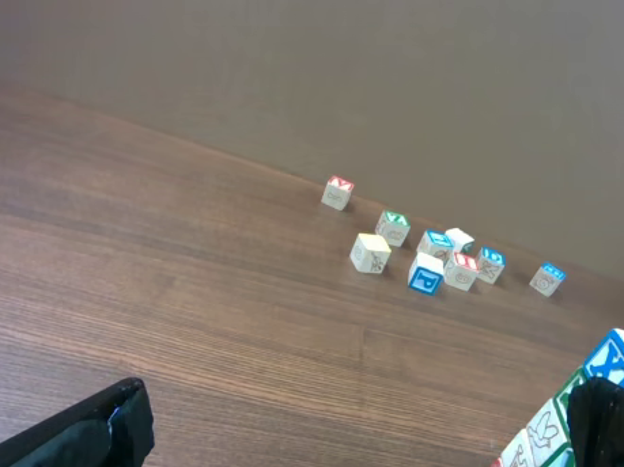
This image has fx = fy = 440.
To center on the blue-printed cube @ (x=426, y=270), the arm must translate right.
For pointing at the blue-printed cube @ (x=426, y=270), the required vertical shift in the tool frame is down.
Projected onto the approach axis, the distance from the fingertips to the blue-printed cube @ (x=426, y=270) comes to 339 mm.
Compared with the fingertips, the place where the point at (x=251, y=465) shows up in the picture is lower.
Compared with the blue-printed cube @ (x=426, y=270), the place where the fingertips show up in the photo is lower.
